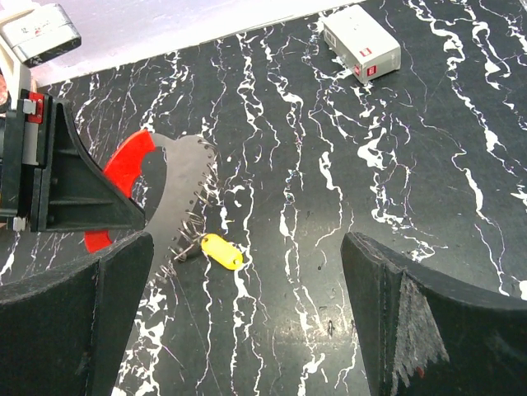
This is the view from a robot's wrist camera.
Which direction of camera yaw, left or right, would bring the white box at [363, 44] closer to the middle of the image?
right
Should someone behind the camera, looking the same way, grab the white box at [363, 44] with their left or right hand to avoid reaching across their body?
right
